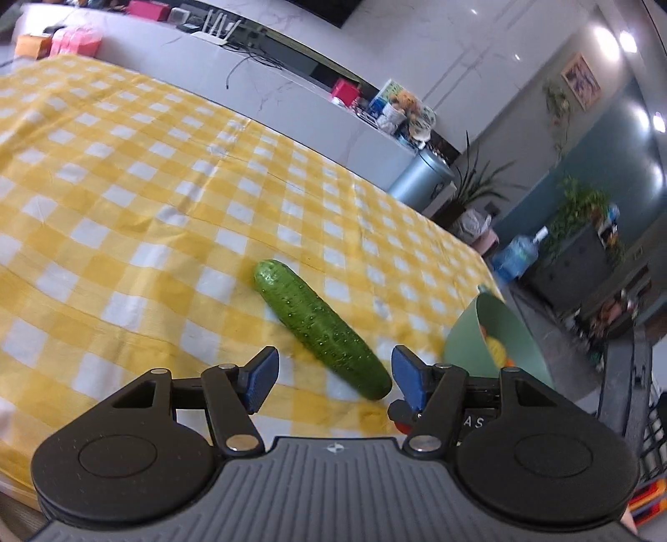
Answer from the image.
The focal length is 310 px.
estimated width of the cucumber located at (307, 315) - 4 cm
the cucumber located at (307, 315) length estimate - 16 cm
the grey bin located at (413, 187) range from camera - 163 cm
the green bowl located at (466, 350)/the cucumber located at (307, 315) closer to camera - the cucumber
